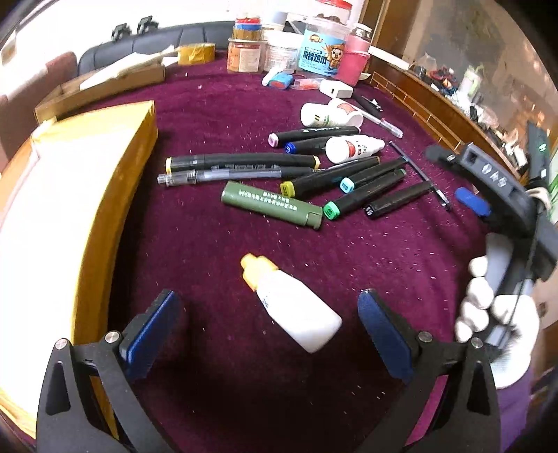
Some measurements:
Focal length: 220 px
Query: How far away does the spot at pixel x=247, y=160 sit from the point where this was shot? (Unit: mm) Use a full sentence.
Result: The estimated depth of the spot at pixel x=247, y=160 from the camera is 185 millimetres.
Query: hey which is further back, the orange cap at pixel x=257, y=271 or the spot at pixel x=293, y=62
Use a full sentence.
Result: Checking the orange cap at pixel x=257, y=271 against the spot at pixel x=293, y=62, the farther from the camera turns out to be the spot at pixel x=293, y=62.
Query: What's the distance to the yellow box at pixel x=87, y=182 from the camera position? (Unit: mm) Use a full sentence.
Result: Relative to the camera, the yellow box at pixel x=87, y=182 sits at a depth of 153 millimetres.
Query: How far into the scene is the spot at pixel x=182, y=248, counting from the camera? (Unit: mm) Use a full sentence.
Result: From the viewpoint of this photo, the spot at pixel x=182, y=248 is 143 millimetres away.
